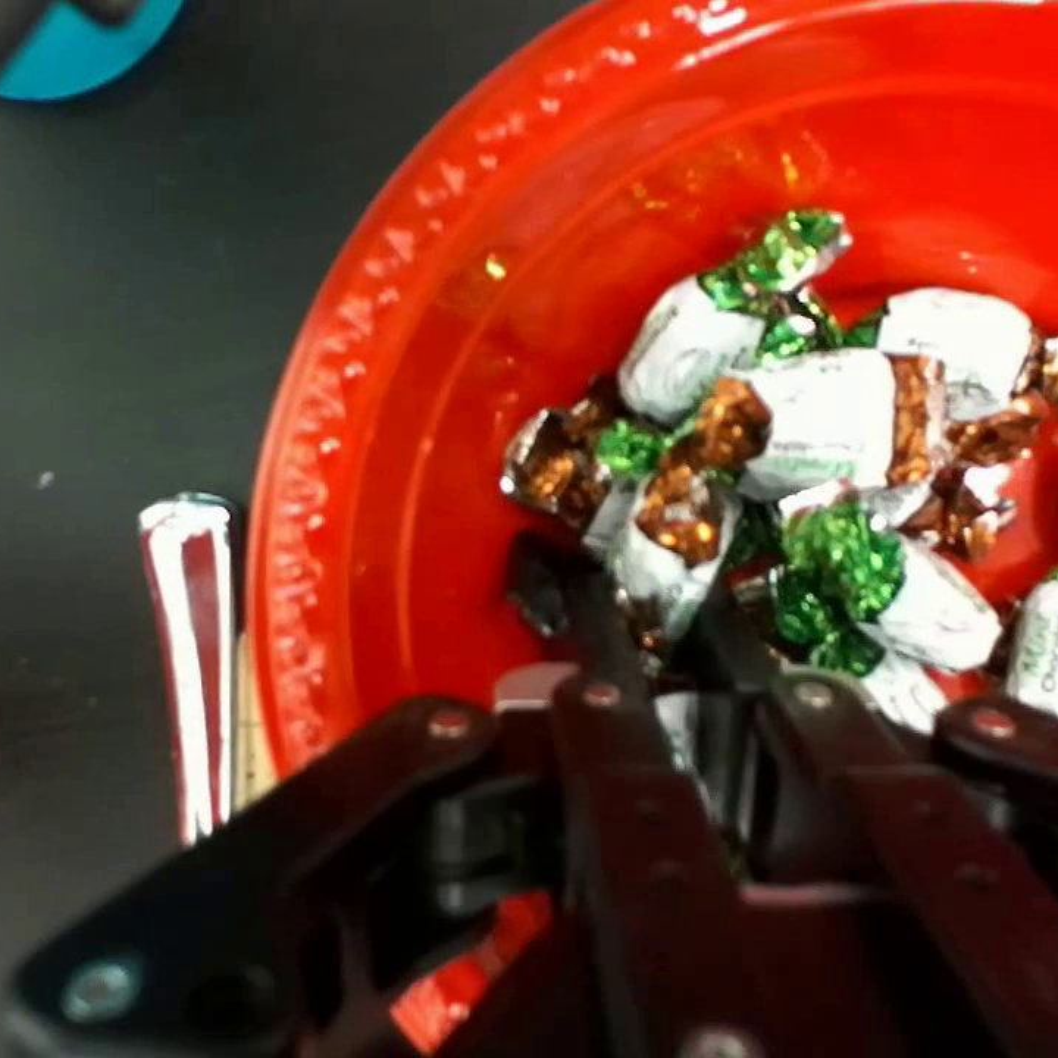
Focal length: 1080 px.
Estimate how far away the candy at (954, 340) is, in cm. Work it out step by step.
Actual size ≈ 2.3 cm
Edge pixels: (894, 296), (1017, 387)
Apparent size = √((1017 − 894)² + (387 − 296)²) = 153 px
Distance = focal length × actual size ÷ apparent size = 1080 × 2.3 ÷ 153 = 16.2 cm
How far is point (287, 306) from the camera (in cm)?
19.5
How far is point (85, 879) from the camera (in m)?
0.20
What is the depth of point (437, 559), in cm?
15.7
